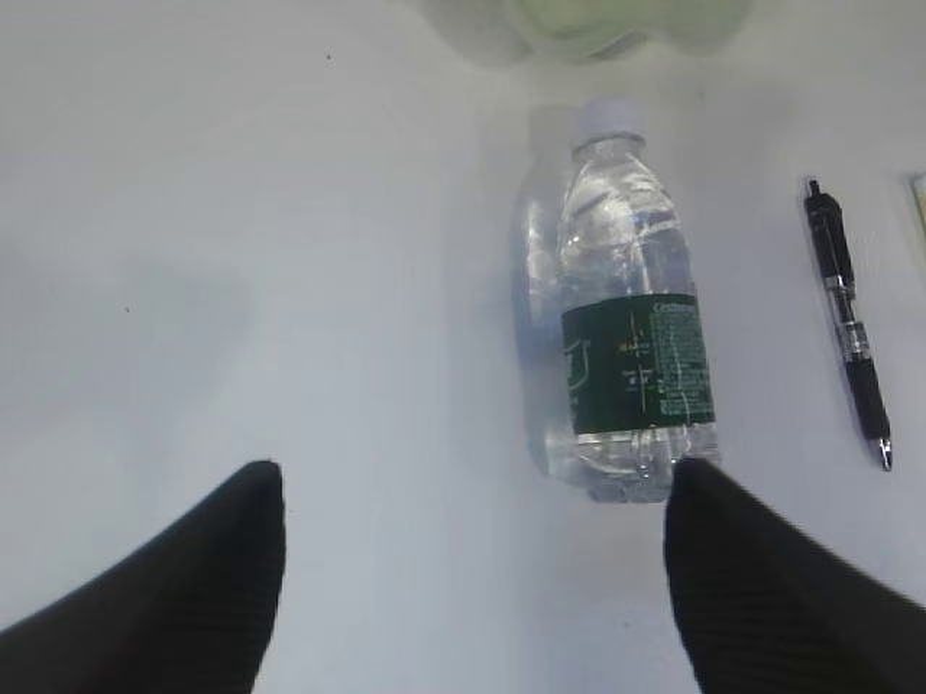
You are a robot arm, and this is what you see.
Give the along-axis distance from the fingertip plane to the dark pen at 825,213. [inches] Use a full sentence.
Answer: In the gripper's forward direction, the gap from the tips to the dark pen at 825,213 measures 10.0 in.
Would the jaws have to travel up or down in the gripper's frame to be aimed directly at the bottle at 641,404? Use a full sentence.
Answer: To aim directly at the bottle at 641,404, the end effector must shift, in its own frame, down.
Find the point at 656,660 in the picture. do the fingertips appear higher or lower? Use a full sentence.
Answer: The fingertips are higher in the picture.
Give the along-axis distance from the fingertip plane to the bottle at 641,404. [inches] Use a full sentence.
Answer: In the gripper's forward direction, the gap from the tips to the bottle at 641,404 measures 6.0 in.
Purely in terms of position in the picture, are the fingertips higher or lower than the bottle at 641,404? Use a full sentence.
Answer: The fingertips are lower in the picture.
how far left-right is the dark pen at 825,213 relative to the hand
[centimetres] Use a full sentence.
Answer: The side offset from the fingertips to the dark pen at 825,213 works out to 17.7 cm to the right.
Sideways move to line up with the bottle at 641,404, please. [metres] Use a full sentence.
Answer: The lateral shift required before the jaws line up with the bottle at 641,404 is 0.067 m to the right.
